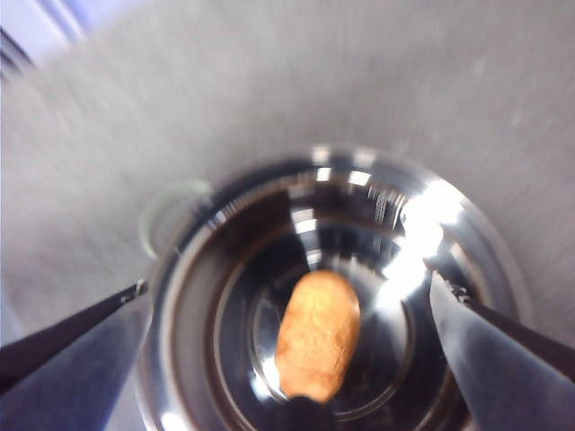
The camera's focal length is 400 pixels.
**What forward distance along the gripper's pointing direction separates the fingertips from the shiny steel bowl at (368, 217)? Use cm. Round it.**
Approx. 19 centimetres

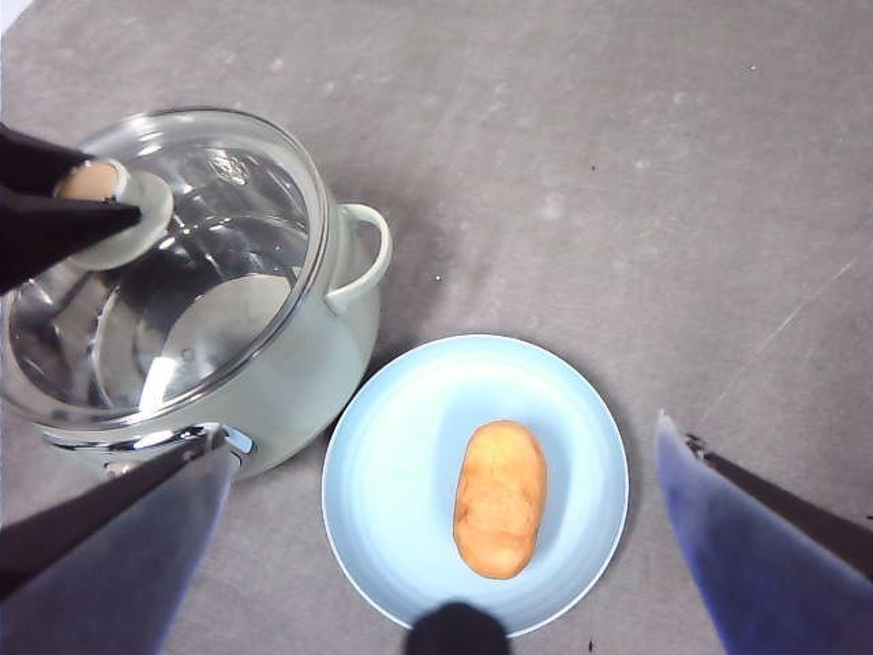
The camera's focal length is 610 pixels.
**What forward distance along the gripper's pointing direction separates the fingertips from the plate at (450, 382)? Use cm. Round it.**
Approx. 29 centimetres

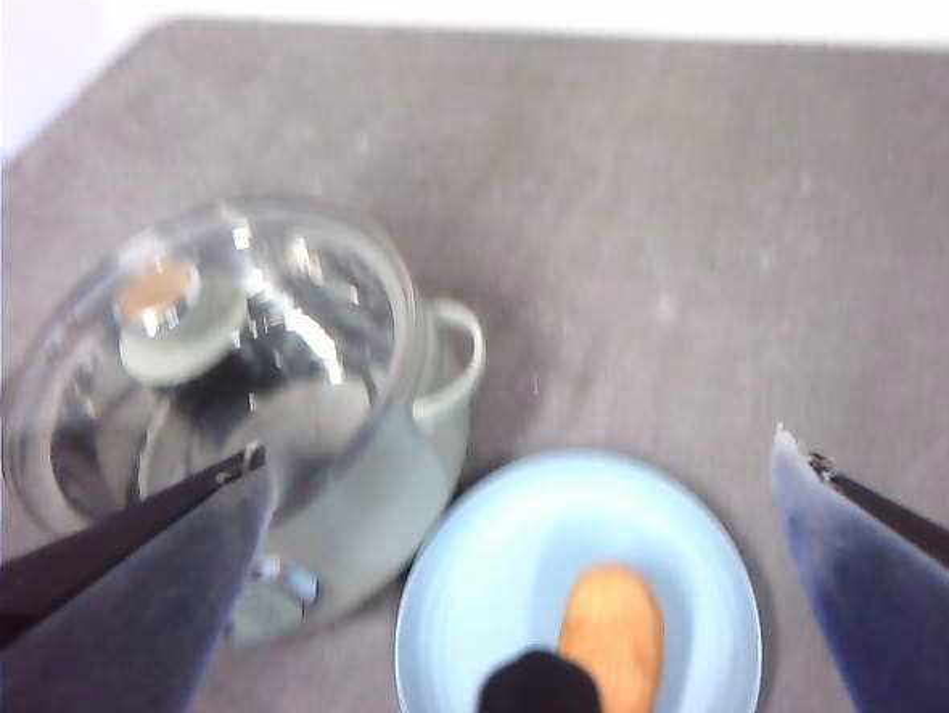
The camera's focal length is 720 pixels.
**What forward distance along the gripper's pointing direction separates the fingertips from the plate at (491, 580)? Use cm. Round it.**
Approx. 24 centimetres

